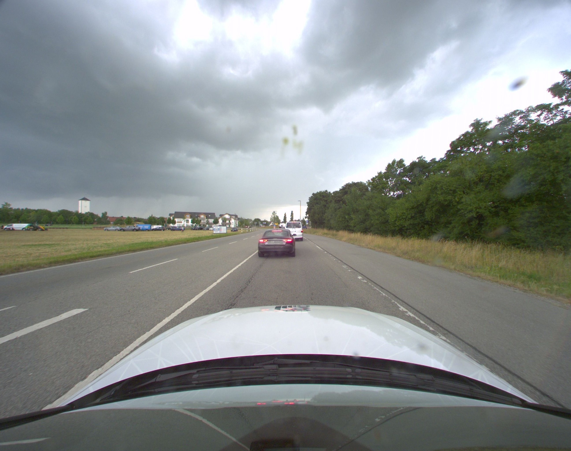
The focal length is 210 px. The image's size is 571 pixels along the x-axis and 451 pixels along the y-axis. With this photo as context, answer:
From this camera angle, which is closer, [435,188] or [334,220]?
[435,188]

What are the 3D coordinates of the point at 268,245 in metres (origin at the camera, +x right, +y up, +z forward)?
(-0.94, -0.97, 9.75)

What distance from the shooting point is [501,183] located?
12.8 metres

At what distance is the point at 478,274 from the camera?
715 cm

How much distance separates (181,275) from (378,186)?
3561 cm

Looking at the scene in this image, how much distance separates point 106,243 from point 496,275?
37.2 meters

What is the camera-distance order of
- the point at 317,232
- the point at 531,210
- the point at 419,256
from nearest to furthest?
the point at 419,256, the point at 531,210, the point at 317,232

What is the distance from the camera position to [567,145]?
8357 mm

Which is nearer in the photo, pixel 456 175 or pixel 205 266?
pixel 205 266

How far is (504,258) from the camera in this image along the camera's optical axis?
833 centimetres

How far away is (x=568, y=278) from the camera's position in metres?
6.53

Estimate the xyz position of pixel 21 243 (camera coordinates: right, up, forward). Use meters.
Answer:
(-34.33, -2.49, 27.41)

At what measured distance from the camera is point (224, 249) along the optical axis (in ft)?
47.4

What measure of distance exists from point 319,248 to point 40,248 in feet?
91.6

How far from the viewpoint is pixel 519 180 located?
1040cm

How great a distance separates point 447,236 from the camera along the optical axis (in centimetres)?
1707

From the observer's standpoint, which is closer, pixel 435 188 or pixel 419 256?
pixel 419 256

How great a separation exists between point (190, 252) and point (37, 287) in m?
7.29

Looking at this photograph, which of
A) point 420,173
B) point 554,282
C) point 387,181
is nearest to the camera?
point 554,282

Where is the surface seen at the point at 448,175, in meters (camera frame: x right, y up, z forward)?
(12.56, 3.78, 16.90)

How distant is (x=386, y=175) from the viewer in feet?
119

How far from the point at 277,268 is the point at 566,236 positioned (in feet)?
44.9

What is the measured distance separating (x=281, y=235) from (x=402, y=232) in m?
16.3
